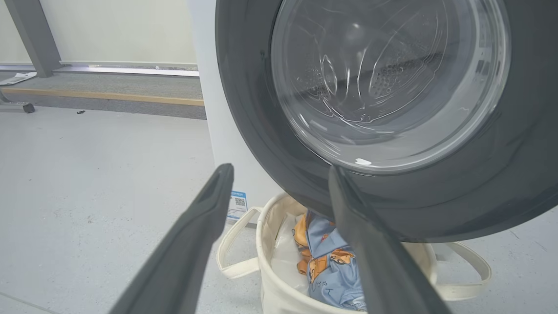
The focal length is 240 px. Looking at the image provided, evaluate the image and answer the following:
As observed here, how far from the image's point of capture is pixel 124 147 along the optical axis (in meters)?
1.103

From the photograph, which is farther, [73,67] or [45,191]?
[73,67]

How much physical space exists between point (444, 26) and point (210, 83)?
40.0 centimetres

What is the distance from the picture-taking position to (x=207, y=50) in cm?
42.2

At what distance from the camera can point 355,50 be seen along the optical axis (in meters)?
0.392

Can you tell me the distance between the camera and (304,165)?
17.60 inches

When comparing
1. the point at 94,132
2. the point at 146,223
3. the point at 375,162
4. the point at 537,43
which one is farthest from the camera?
the point at 94,132

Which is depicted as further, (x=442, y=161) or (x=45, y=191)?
(x=45, y=191)

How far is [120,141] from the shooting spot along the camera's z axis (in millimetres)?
1149

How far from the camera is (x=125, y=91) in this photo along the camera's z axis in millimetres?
1359

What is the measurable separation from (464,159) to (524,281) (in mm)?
456

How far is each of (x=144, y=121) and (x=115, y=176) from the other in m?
0.483

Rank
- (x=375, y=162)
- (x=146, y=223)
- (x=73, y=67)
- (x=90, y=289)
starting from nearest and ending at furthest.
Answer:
(x=375, y=162) < (x=90, y=289) < (x=146, y=223) < (x=73, y=67)

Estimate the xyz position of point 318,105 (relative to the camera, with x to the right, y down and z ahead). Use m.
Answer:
(0.077, -0.100, 0.463)

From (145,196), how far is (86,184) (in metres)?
0.266

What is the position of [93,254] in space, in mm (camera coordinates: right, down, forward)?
(-502, 264, 661)

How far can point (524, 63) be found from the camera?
284 mm

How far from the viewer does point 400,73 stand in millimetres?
391

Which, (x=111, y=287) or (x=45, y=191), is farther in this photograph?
(x=45, y=191)

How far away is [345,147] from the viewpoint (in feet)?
1.585

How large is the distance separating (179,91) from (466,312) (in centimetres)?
148.5

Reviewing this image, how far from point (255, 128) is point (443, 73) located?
13.08 inches

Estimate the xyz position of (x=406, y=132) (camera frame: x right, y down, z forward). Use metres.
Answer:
(0.238, -0.045, 0.441)
